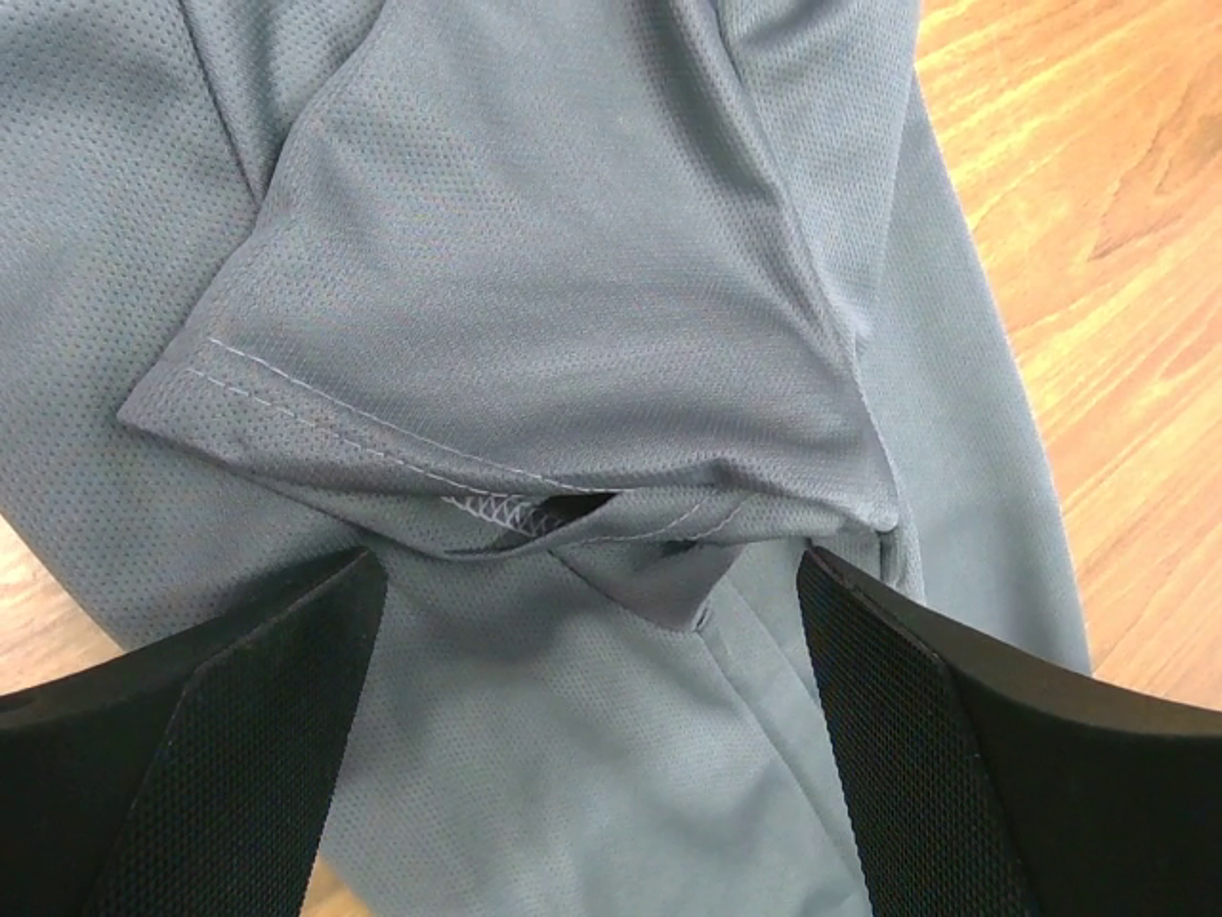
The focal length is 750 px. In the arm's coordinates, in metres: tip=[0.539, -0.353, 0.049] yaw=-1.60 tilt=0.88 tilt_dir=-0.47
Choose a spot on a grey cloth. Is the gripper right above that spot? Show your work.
Grey cloth: at (583, 306)
Spot straight below the gripper: (568, 554)
Error right in the picture ≈ 0.005 m
Error up in the picture ≈ 0.051 m
Picture right, in the arm's axes = (cos(yaw), sin(yaw)) = (cos(-1.60), sin(-1.60)) = (-0.029, -1.000)
Picture up, in the arm's axes = (-sin(yaw), cos(yaw)) = (1.000, -0.029)
Move = error right × picture right + error up × picture up = 0.005 × (-0.029, -1.000) + 0.051 × (1.000, -0.029) = (0.051, -0.006) m
Goal = tip + move = (0.539, -0.353) + (0.051, -0.006) = (0.590, -0.359) m
Distance to move = √(0.051² + (-0.006)²) = 0.051 m
Lined up (within 0.02 m)? 0.051 ≥ 0.02, so no
